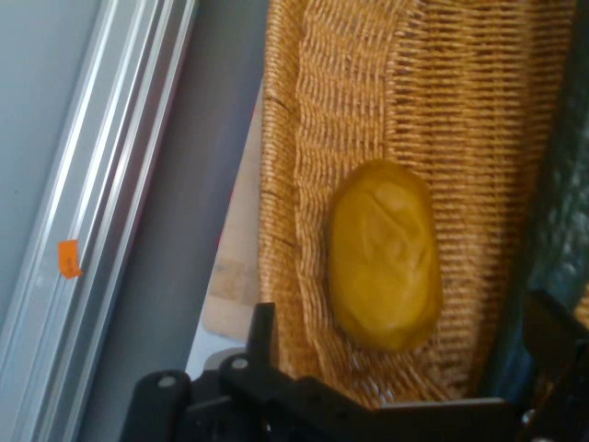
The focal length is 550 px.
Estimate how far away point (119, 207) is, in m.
0.47
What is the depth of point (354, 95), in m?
0.31
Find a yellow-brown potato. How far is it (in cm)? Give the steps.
Location: (385, 281)
Opposite edges: (376, 160), (389, 350)
Apparent span = sqrt((389 - 376)^2 + (350 - 160)^2) = 190 px
Actual span: about 8.9 cm
Depth = focal length * actual span / apparent span = 550 * 8.9 / 190 = 25.8 cm
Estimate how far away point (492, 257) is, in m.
0.28
